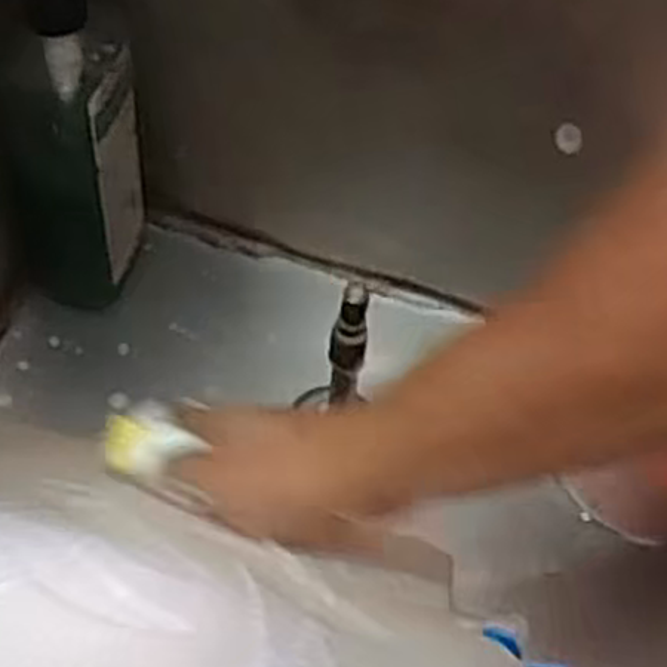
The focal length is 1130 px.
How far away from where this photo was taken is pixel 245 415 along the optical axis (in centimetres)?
49.4

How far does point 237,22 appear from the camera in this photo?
2.312 feet

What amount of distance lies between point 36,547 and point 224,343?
39.7cm

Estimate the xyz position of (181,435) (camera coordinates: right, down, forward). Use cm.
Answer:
(-7.0, 4.6, 52.0)

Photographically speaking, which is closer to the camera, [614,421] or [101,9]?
[614,421]

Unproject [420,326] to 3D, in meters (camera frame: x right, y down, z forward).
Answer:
(0.061, -0.006, 0.816)

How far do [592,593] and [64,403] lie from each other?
0.362m

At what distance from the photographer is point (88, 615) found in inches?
15.10

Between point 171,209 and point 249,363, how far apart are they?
0.130 meters

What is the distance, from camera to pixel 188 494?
0.503 m

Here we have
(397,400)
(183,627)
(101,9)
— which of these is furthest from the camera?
(101,9)

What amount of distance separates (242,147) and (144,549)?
39.4cm

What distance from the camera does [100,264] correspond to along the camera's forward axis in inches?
31.90

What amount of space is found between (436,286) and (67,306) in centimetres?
26.8

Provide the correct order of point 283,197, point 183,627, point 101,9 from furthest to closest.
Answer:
1. point 283,197
2. point 101,9
3. point 183,627

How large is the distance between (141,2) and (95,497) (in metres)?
0.351

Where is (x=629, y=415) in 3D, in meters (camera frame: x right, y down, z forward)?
(0.102, 0.028, 0.407)

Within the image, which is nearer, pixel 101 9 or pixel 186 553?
pixel 186 553

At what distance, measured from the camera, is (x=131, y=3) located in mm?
704

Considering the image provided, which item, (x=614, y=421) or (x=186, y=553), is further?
(x=186, y=553)

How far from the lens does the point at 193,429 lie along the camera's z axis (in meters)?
0.524

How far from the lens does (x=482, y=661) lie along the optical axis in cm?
45.6

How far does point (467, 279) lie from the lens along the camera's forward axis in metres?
0.816
